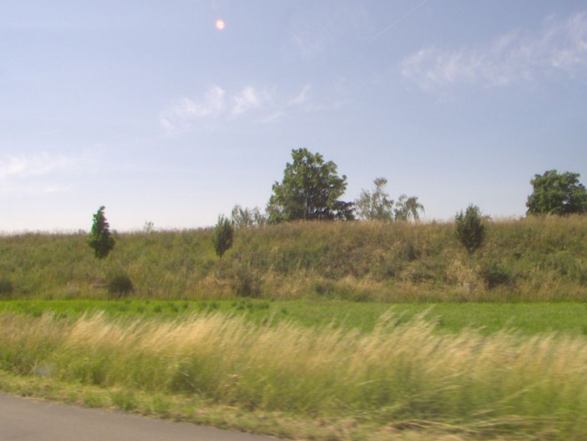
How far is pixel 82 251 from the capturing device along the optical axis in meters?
52.4

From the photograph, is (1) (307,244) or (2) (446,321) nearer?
(2) (446,321)

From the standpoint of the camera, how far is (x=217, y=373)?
29.2 feet

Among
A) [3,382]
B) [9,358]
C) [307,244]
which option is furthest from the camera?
[307,244]

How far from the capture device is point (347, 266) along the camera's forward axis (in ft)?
144

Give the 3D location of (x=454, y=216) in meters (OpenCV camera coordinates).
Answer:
(10.97, -0.29, 39.59)

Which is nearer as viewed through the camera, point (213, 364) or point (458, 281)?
point (213, 364)

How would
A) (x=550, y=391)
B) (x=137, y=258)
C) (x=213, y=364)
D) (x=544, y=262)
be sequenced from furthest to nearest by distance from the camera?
1. (x=137, y=258)
2. (x=544, y=262)
3. (x=213, y=364)
4. (x=550, y=391)

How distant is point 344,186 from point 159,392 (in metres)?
50.8

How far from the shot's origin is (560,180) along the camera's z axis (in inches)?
2308

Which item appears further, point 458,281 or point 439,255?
point 439,255

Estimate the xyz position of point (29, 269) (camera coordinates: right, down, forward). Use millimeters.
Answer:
(-22048, 4091, 51362)

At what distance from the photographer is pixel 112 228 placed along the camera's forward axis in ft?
181

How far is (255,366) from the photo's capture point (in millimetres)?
8538

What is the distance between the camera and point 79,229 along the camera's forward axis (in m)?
56.1

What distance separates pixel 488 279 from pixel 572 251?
6.61 meters

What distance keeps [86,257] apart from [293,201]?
21.0 meters

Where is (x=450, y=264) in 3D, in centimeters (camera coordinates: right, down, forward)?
(1134, 301, 4159)

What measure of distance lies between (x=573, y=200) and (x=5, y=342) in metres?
56.0

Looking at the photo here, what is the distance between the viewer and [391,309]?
33.0m

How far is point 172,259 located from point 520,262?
26724mm

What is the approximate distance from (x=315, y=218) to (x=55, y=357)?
47359 millimetres

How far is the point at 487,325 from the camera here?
21.8m
